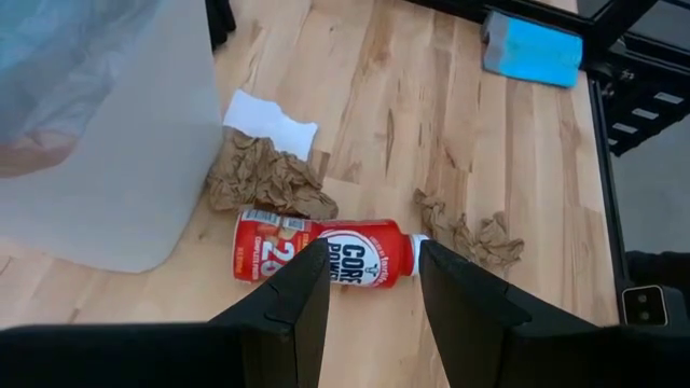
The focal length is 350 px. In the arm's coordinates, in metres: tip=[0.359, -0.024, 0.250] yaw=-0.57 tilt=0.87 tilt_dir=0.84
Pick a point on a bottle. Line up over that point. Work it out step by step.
Bottle: at (361, 254)
Spot straight below the gripper: (308, 346)
Offset right in the image ≈ 0.039 m
Offset up in the image ≈ 0.073 m
Image right, in the arm's axes = (cos(yaw), sin(yaw)) = (cos(-0.57), sin(-0.57)) = (0.842, -0.540)
Image up, in the arm's axes = (-sin(yaw), cos(yaw)) = (0.540, 0.842)
Move = offset right × image right + offset up × image up = 0.039 × (0.842, -0.540) + 0.073 × (0.540, 0.842) = (0.072, 0.040) m
New position = tip + move = (0.359, -0.024) + (0.072, 0.040) = (0.431, 0.016) m
Distance to move = √(0.072² + 0.040²) = 0.082 m
Lined up before moving (within 0.02 m)? 0.082 ≥ 0.02, so no
